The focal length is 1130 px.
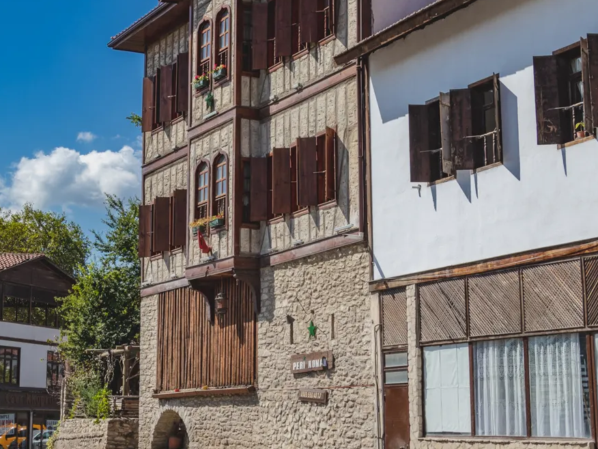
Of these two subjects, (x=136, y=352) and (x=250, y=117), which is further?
(x=136, y=352)

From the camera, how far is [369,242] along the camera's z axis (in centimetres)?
1907

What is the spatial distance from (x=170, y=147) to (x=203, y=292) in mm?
4234

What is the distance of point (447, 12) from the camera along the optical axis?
17041mm

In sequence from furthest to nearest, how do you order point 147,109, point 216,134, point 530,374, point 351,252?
1. point 147,109
2. point 216,134
3. point 351,252
4. point 530,374

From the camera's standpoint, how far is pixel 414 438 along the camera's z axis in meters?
17.5

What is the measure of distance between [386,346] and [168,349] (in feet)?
28.1

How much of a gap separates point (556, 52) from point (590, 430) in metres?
4.92

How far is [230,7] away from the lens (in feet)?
76.6

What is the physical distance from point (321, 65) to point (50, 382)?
3405 centimetres

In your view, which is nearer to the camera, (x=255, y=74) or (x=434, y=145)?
(x=434, y=145)

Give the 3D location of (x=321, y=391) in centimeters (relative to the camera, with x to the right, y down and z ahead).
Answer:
(40, 293, 2003)

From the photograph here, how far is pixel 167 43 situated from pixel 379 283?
37.4ft

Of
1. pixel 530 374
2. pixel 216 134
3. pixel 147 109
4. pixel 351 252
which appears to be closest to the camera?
pixel 530 374

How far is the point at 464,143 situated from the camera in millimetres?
16616

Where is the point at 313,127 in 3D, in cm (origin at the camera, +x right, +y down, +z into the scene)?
(27, -180, 2100)

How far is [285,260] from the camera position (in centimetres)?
2155

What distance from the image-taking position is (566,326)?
14.8 metres

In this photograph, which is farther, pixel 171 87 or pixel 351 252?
pixel 171 87

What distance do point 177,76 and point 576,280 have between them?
1373cm

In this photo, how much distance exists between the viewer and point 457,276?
16893mm

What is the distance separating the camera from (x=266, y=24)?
22.6 m

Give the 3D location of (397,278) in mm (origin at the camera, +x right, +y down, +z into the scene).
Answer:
(1575, 861, 18273)
